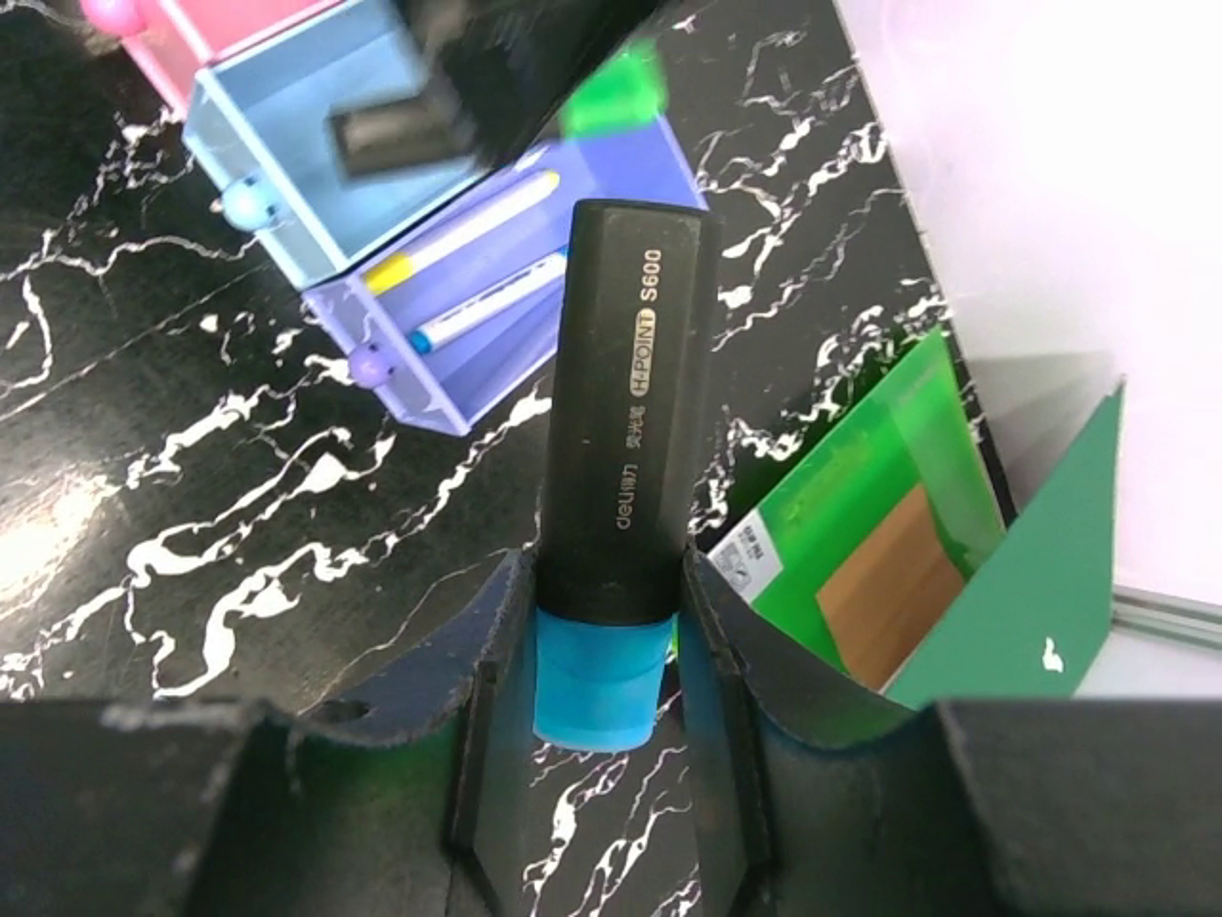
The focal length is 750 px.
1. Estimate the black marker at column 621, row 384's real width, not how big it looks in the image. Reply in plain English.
Best guess: 2.6 cm.
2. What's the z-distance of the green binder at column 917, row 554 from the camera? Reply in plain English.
It's 58.2 cm away.
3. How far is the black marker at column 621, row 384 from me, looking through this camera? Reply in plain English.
It's roughly 12.4 cm from the lens.
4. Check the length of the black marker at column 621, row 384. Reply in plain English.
9.8 cm or so.
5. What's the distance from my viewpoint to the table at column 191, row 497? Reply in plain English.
About 31.6 cm from the camera.
